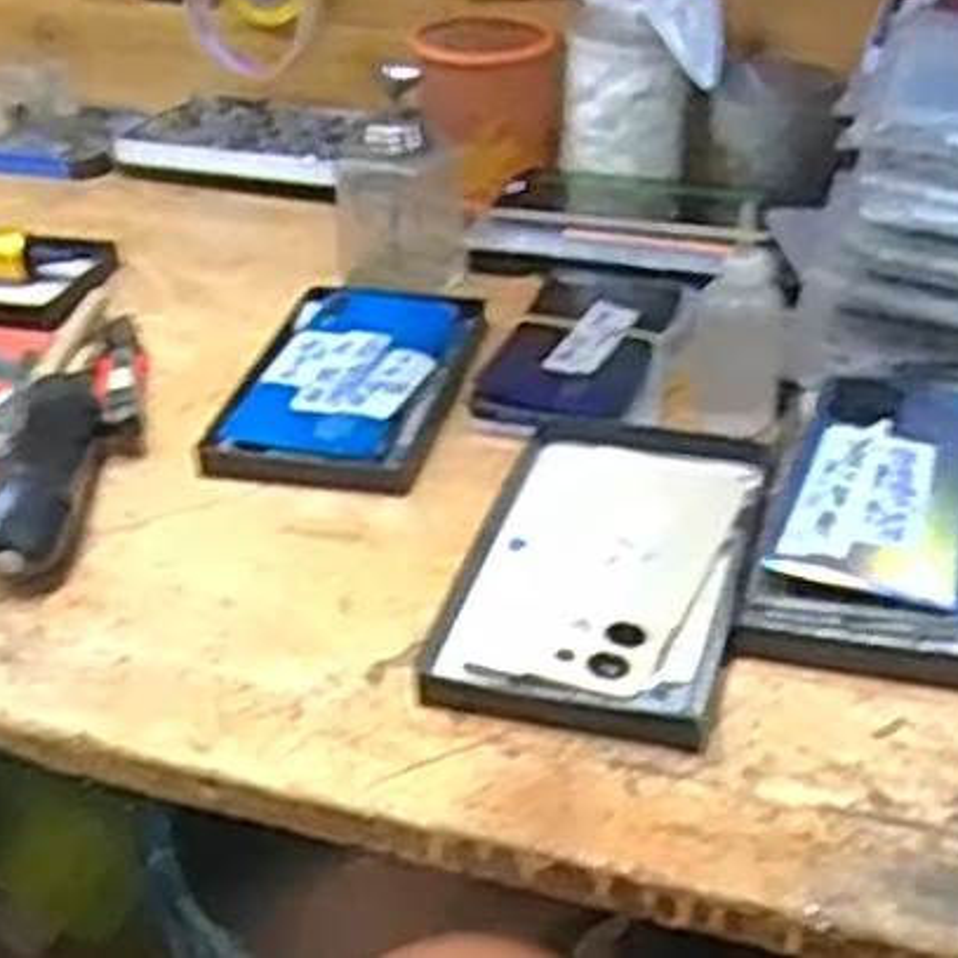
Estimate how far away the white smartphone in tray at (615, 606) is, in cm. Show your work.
Edge pixels: (465, 556), (740, 604)
Actual size ≈ 11.2 cm
Size in pixels = √((740 - 465)² + (604 - 556)²) = 279 px
Focal length ≈ 1570 px
Depth = focal length · actual size / size in pixels = 1570 · 11.2 / 279 = 63.0 cm
